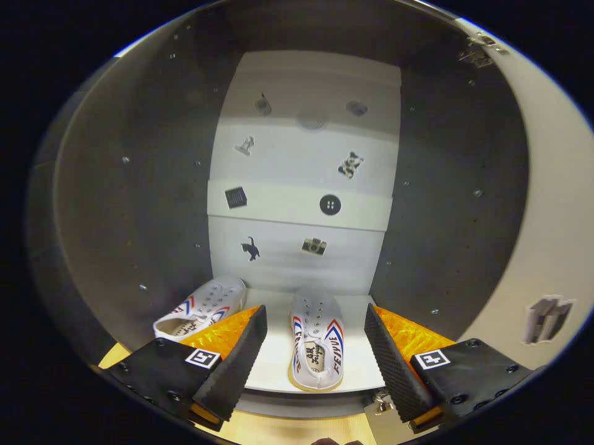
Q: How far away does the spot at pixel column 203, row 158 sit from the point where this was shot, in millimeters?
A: 313 mm.
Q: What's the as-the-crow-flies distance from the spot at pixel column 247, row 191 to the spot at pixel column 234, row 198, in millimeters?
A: 29 mm.
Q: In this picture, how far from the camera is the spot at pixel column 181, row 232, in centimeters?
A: 28.0 cm.
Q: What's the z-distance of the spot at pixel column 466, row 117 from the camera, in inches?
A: 5.4 in.
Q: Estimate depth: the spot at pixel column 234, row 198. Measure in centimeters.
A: 35.9 cm.
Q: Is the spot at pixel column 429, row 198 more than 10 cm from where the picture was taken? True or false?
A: True.
